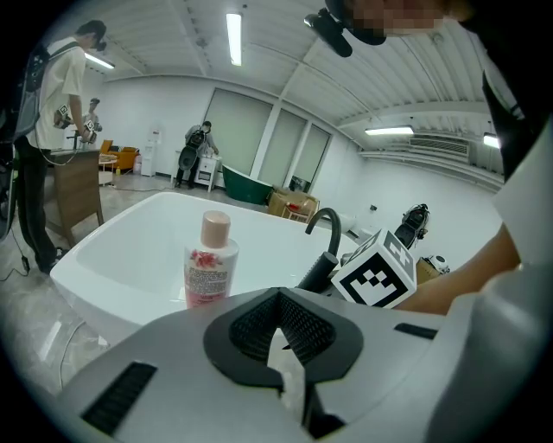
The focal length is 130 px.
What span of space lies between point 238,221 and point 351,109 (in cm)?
341.0

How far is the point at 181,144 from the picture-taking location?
2554mm

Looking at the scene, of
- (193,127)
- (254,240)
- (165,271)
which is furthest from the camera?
(193,127)

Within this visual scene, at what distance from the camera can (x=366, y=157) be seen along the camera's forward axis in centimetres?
353.4

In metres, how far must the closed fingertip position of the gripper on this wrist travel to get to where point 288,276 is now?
1.024

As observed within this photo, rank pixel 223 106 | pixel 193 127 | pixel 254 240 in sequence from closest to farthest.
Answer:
pixel 254 240 < pixel 193 127 < pixel 223 106

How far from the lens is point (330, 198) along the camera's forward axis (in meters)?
4.056

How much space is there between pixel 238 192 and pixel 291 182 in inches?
64.94

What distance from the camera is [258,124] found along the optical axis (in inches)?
112.32

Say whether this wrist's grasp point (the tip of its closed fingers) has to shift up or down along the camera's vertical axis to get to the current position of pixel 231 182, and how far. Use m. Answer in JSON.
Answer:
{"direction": "up", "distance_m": 0.923}

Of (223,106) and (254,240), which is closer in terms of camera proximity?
(254,240)

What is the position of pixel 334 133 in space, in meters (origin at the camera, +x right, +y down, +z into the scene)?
(1.676, -2.566, 3.193)

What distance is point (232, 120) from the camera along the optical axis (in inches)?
105.56

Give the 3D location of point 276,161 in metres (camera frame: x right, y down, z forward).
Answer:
(-0.005, -1.662, 3.391)

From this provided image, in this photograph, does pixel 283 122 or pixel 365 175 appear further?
pixel 365 175

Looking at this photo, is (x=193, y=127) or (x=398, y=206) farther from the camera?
(x=398, y=206)

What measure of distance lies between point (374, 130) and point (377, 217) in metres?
2.273

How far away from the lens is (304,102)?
2517 millimetres

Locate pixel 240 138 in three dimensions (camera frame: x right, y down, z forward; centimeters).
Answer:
(-92.5, -213.1, 292.1)

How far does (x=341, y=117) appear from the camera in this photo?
2.603 m

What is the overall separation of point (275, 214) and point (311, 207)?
67.0 centimetres

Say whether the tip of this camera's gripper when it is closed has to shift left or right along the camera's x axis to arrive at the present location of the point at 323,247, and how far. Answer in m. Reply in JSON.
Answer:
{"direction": "right", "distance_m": 0.406}

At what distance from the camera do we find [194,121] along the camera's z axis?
241.7 cm

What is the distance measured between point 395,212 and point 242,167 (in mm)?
4186

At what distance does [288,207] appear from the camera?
2173 millimetres

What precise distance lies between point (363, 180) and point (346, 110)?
7.379ft

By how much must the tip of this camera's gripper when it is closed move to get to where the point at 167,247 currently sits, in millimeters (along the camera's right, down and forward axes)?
(-637, 91, 502)
